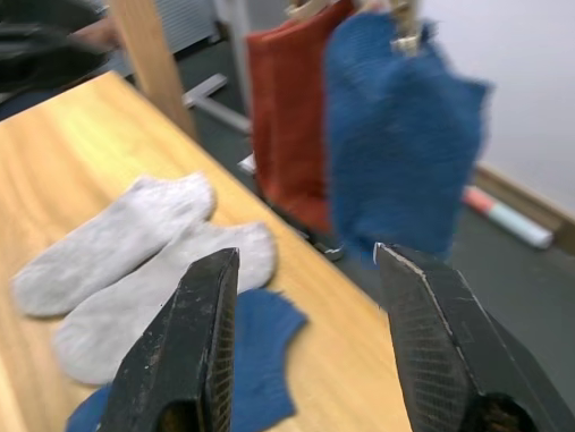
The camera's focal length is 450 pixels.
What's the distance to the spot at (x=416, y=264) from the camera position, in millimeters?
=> It's about 82 millimeters away.
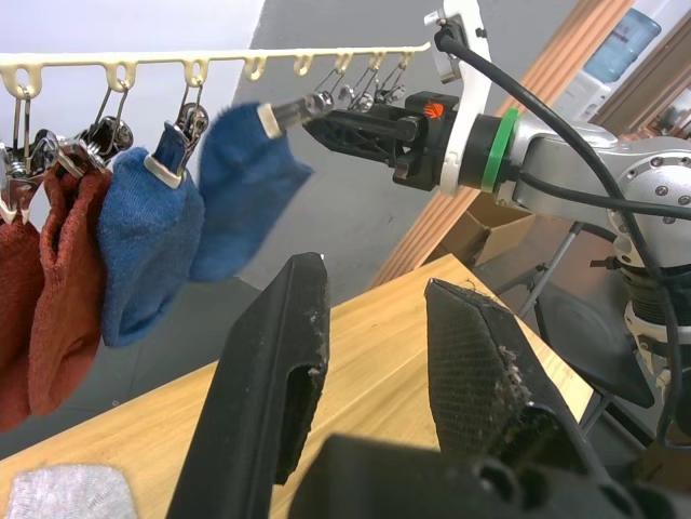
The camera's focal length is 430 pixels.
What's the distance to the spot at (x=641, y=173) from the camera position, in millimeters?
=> It's about 215 millimeters away.
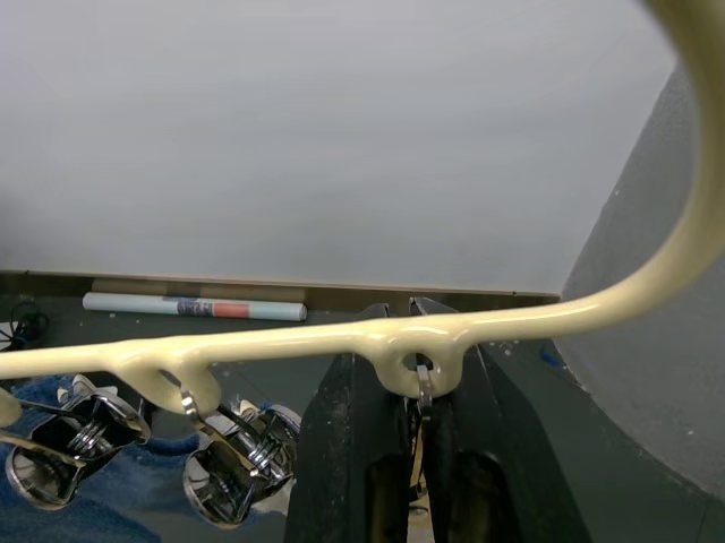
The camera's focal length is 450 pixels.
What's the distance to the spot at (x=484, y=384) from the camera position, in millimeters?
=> It's about 70 millimeters away.
